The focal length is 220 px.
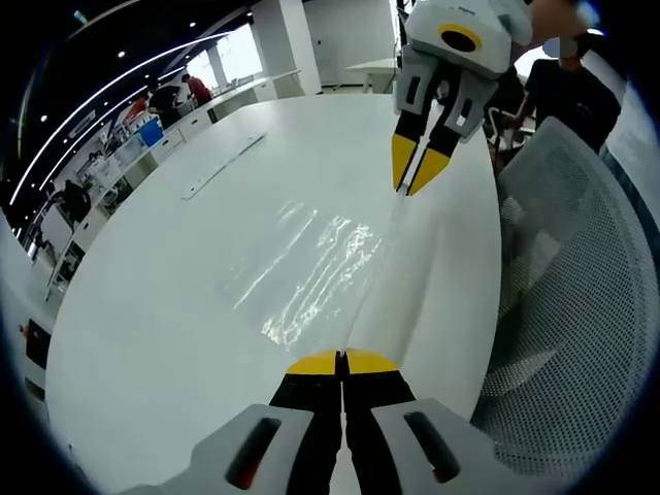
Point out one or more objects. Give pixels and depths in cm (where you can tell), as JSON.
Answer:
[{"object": "white table", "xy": [155, 298], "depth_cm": 25.4}, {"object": "clear plastic zip bag", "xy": [316, 273]}]

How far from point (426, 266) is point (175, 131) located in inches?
104.55

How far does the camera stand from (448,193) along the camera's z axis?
0.290m

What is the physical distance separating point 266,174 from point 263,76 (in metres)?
5.001

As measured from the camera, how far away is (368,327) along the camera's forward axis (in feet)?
0.641

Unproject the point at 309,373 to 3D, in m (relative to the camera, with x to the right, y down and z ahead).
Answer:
(-0.011, 0.055, 0.083)

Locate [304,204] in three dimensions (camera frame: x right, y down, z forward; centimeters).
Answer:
(-4.6, -6.4, 31.9)

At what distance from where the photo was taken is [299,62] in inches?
122.61

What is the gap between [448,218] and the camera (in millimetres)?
262

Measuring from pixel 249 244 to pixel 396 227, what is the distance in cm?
19.8

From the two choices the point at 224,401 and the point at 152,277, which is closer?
the point at 224,401

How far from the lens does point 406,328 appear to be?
18.8cm

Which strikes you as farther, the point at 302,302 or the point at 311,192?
the point at 311,192

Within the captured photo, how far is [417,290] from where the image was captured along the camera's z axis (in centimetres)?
21.0

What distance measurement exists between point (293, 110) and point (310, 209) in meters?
0.608

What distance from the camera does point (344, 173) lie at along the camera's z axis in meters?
0.355

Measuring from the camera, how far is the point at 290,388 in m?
0.072

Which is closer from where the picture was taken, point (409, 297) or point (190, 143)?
point (409, 297)
